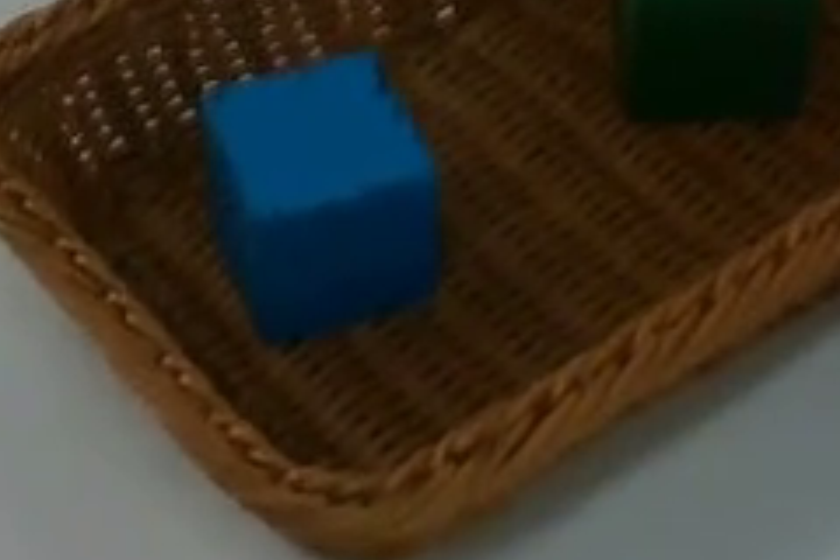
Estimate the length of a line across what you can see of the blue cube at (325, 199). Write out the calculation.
Actual span ≈ 6.9 cm
Endpoints: (293, 72), (356, 323)
Apparent span = sqrt((356 - 293)^2 + (323 - 72)^2) = 259 px
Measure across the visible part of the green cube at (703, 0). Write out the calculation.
Actual span ≈ 5.3 cm
Endpoints: (617, 0), (817, 0)
Apparent span = 817 - 617 = 200 px
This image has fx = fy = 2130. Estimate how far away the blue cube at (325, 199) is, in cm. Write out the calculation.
Distance from the camera = focal length * actual span / apparent span = 2130 * 6.9 / 259 = 56.7 cm
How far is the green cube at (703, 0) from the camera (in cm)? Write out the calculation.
Distance from the camera = focal length * actual span / apparent span = 2130 * 5.3 / 200 = 56.4 cm
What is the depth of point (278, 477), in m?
0.474
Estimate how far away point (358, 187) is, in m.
0.537
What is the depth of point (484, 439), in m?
0.477
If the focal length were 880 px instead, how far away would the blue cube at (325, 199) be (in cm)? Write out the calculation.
Distance from the camera = focal length * actual span / apparent span = 880 * 6.9 / 259 = 23.4 cm
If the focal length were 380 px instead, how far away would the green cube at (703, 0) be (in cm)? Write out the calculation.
Distance from the camera = focal length * actual span / apparent span = 380 * 5.3 / 200 = 10.1 cm
